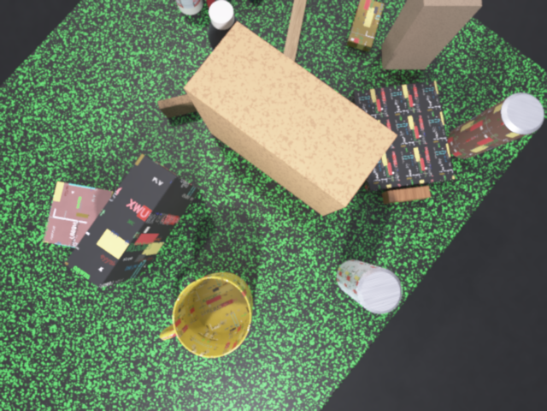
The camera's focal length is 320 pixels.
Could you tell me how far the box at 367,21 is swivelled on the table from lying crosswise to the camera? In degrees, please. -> Approx. 73 deg.
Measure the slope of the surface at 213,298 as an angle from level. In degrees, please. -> Approx. 0 deg.
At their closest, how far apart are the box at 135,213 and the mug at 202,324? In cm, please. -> Approx. 8.1 cm.
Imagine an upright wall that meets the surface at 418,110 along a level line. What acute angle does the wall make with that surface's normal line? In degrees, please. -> Approx. 0 deg.
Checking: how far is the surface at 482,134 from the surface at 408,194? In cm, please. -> Approx. 12.5 cm.
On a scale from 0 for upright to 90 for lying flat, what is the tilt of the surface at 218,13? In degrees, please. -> Approx. 90 deg.
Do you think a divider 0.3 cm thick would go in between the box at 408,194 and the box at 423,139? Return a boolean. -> True
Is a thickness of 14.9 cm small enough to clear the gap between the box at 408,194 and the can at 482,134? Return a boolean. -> False
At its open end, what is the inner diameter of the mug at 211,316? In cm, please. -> Approx. 9.8 cm.
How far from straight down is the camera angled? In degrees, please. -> Approx. 5 deg.
